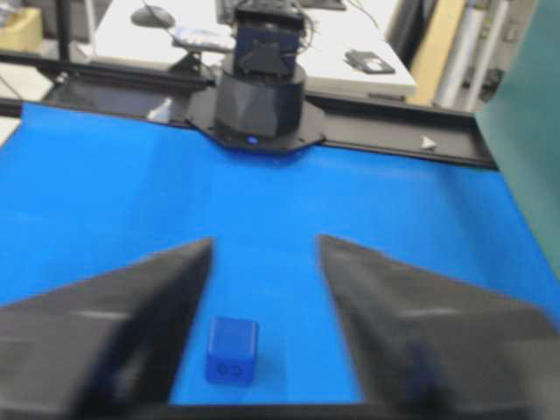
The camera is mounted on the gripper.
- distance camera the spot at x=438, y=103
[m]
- around 2.297 m
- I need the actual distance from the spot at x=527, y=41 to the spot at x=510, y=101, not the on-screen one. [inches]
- around 3.4 in
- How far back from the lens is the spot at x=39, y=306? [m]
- around 0.091 m
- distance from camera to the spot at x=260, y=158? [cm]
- around 75.3 cm
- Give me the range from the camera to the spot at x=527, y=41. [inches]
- around 32.9 in
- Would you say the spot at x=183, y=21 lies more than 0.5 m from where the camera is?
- yes
